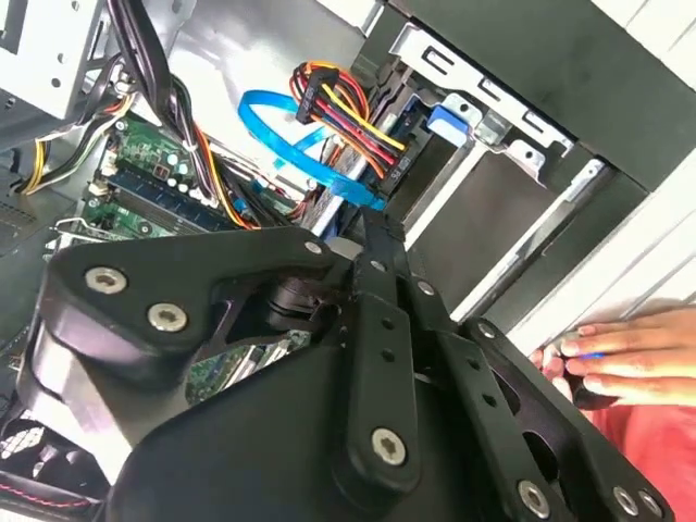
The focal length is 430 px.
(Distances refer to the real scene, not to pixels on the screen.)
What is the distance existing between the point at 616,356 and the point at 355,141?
341 mm

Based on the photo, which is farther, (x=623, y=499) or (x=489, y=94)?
(x=489, y=94)

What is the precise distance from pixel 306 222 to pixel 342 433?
0.661ft

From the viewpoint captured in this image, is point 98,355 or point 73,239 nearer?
point 98,355

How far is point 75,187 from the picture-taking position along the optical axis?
352mm

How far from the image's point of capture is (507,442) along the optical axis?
7.4 centimetres

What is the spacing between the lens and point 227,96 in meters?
0.324

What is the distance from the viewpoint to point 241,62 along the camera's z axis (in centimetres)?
31.2

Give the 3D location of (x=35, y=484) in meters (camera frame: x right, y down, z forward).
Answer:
(-0.224, 0.163, 0.307)

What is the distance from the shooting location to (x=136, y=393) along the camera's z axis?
0.222 feet

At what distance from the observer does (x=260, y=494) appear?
0.056 m

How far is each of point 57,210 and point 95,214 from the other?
0.087 feet

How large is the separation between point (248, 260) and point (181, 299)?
0.022 meters

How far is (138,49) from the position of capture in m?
0.195

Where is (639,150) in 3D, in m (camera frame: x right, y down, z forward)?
(0.115, -0.042, 0.167)

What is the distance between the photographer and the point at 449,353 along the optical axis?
0.305 ft

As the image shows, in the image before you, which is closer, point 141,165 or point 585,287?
point 141,165

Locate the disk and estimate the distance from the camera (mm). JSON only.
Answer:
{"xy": [448, 119], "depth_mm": 175}
